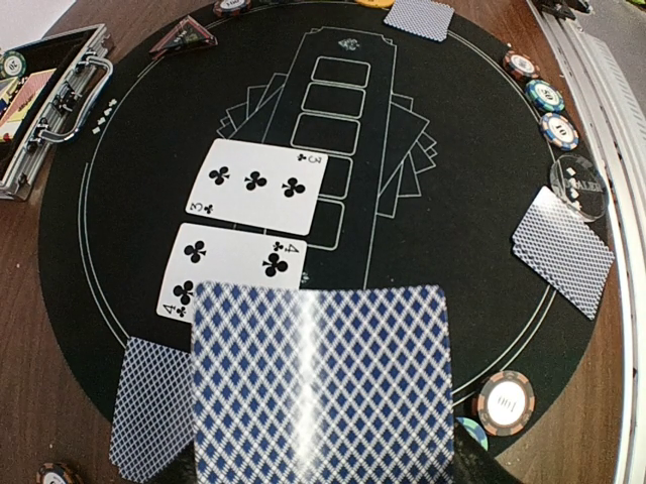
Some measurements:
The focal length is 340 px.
How far forward of the tool tip is the face card located at (x=258, y=186), along the tool axis?
(1) 314 mm
(2) 152 mm
Answer: (2)
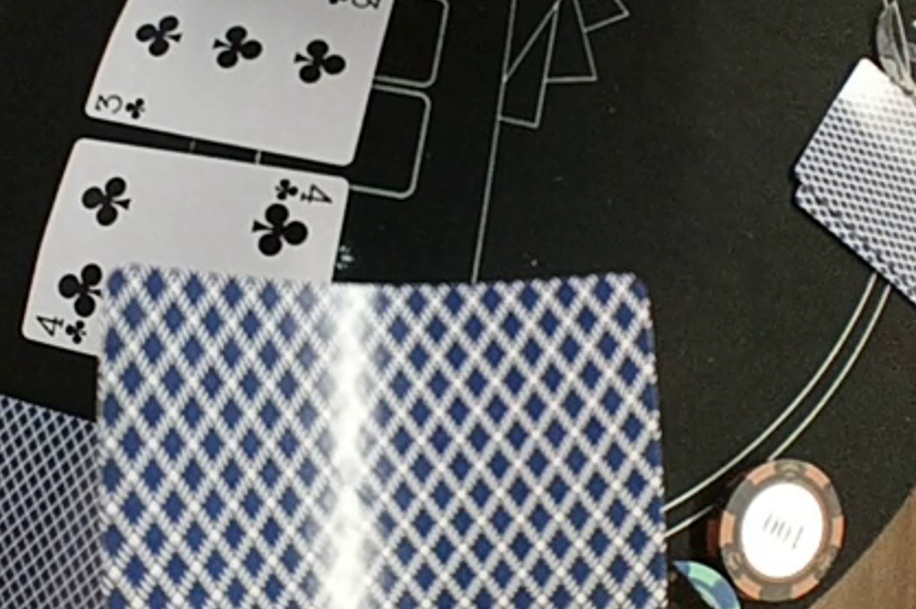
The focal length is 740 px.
How far forward of the tool tip is the face card located at (x=244, y=58), along the tool axis?
(1) 75 mm
(2) 152 mm
(3) 107 mm
(4) 53 mm
Answer: (2)
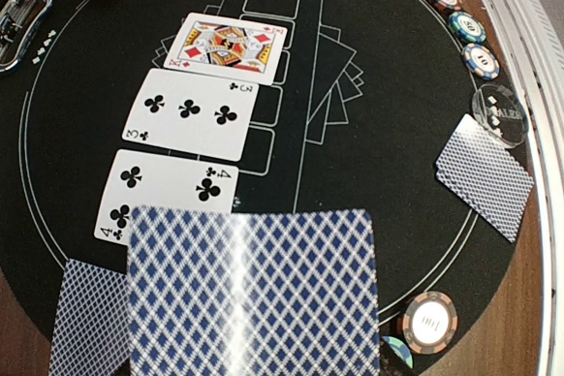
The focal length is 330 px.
How far forward of the tool tip is the face card located at (x=213, y=46), along the tool axis?
(1) 53 mm
(2) 194 mm
(3) 101 mm
Answer: (2)
